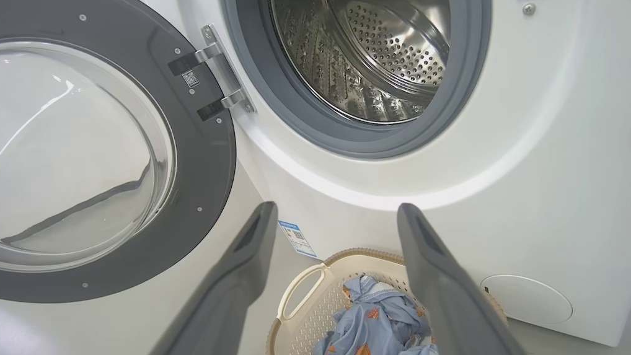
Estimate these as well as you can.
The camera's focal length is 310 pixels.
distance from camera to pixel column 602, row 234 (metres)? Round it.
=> 0.27 metres
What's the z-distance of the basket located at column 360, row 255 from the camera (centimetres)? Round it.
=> 50 centimetres
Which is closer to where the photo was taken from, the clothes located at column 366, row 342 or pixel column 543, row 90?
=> pixel column 543, row 90
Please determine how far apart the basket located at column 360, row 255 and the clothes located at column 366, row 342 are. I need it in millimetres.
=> 124 millimetres
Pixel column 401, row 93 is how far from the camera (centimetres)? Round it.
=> 64 centimetres
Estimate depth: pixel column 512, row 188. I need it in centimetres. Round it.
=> 29 centimetres
